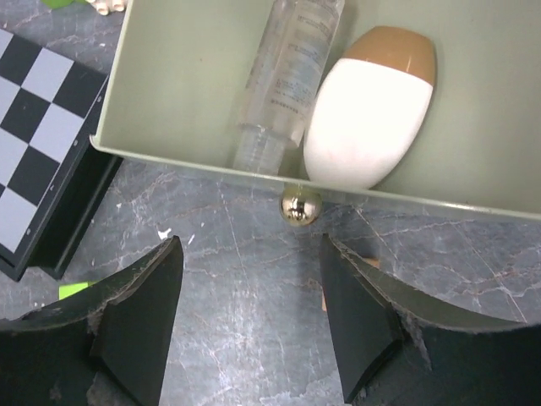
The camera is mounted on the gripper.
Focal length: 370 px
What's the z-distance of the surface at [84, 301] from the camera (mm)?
81 mm
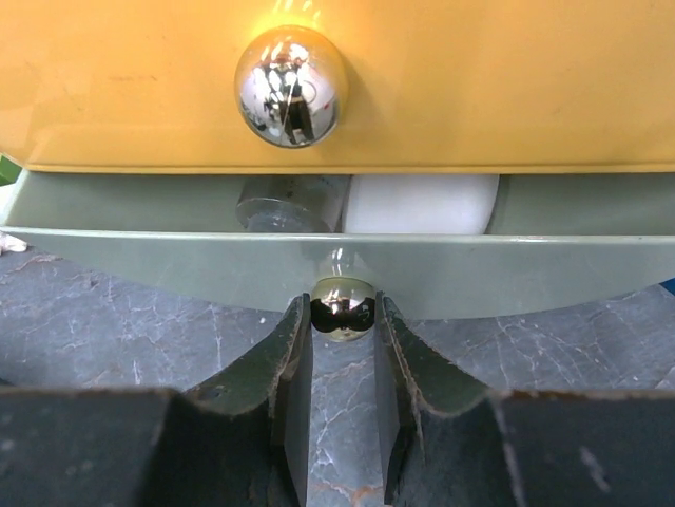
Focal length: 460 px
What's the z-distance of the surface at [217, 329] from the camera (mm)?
221 mm
